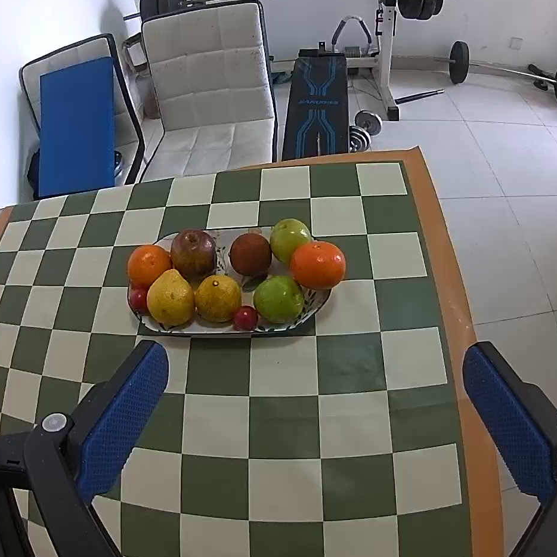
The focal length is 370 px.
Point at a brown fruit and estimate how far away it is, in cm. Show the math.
Pixel: (248, 250)
Endpoints: (250, 232), (250, 276)
Size in pixels = 276 - 232 = 44 px
Actual size ≈ 5.6 cm
Depth = focal length × actual size / size in pixels = 370 × 5.6 / 44 = 47.1 cm
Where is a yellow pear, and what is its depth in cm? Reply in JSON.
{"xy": [169, 296], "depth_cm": 40.4}
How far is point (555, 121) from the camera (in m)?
1.917
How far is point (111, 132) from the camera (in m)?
0.999
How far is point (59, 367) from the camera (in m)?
0.410
